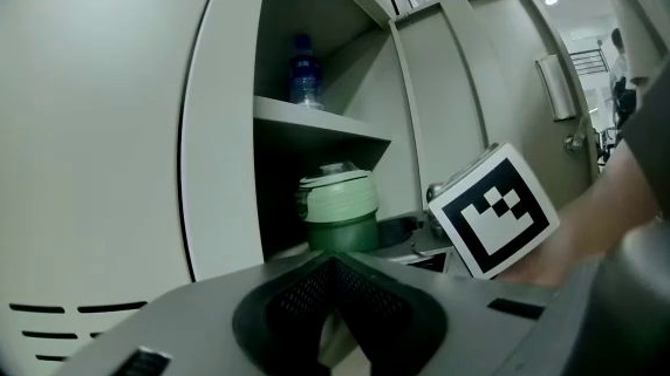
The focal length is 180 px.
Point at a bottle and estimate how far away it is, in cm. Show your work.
Pixel: (305, 79)
Endpoints: (289, 72), (320, 72)
Span in pixels = 320 - 289 = 31 px
Physical span ≈ 5.8 cm
Distance = focal length · physical span / span in pixels = 180 · 5.8 / 31 = 33.7 cm
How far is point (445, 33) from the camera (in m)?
0.219
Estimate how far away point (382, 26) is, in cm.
28.1
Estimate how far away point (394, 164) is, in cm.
29.8
